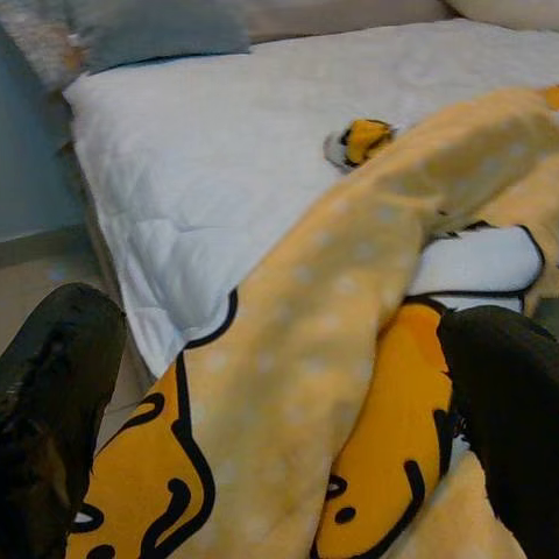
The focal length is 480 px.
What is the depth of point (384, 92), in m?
0.809
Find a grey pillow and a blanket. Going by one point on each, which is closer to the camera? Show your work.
Grey pillow: pixel (120, 32), depth ≈ 104.3 cm
Blanket: pixel (216, 471), depth ≈ 21.0 cm
Compare the depths: 21.0 < 104.3
Closer: blanket
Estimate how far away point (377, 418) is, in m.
0.228
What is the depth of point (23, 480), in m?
0.061
